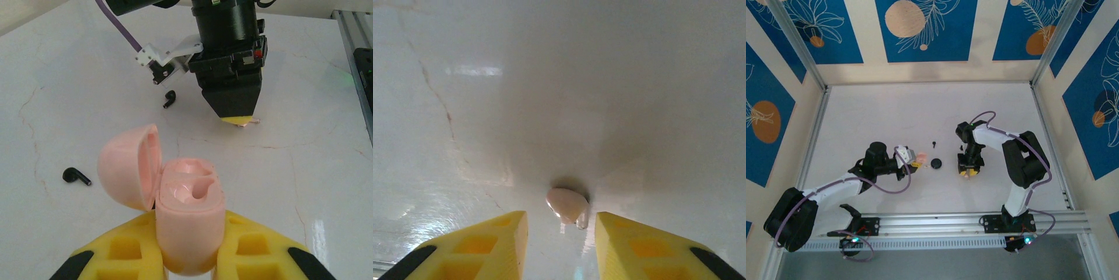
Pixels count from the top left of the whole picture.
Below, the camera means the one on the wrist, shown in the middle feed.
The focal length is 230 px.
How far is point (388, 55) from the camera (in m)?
0.065
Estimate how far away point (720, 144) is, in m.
0.074
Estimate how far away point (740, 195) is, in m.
0.091
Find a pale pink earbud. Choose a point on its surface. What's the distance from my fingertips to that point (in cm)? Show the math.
Where the fingertips would meet: at (561, 222), depth ≈ 9.4 cm
Pale pink earbud: at (568, 205), depth ≈ 9.5 cm
Ahead = object depth - fingertip depth = 9.5 - 9.4 = 0.1 cm
Right of the fingertips ≈ 0.3 cm
Down from the fingertips ≈ -0.6 cm
Straight-line distance = √(ahead² + right² + down²) = √(0.1² + 0.3² + (-0.6)²) = 0.7 cm
